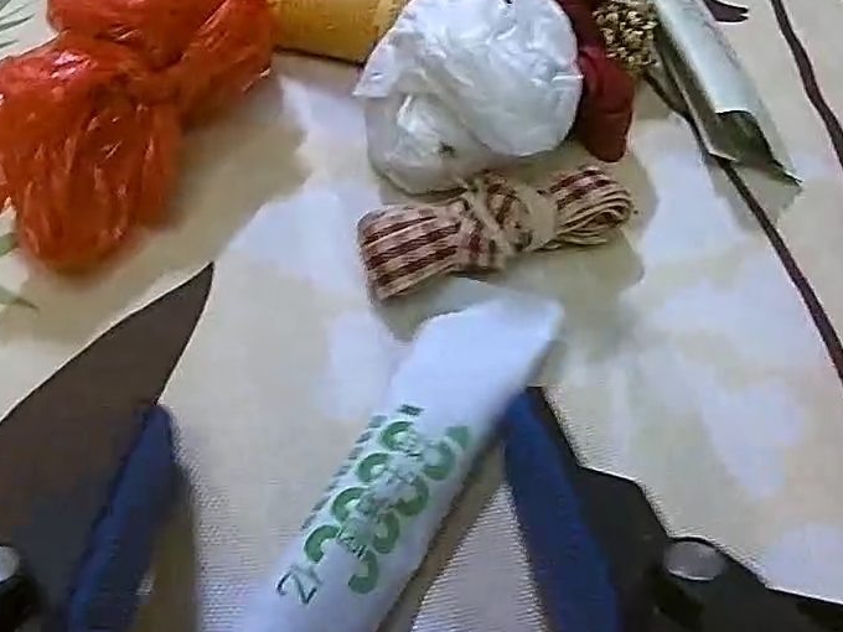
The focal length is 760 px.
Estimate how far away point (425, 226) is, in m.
0.140
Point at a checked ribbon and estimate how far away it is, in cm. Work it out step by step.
Location: (497, 221)
Edge pixels: (482, 176), (506, 265)
Span in pixels = √((506 − 482)² + (265 − 176)²) = 92 px
Physical span ≈ 1.8 cm
Depth = focal length × physical span ÷ span in pixels = 760 × 1.8 ÷ 92 = 14.9 cm
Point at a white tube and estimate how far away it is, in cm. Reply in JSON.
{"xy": [373, 524], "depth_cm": 10.2}
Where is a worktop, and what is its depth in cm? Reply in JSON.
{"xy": [702, 289], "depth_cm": 14.3}
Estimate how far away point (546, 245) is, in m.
0.147
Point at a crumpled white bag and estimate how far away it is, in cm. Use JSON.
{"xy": [472, 91], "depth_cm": 13.2}
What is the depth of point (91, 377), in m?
0.133
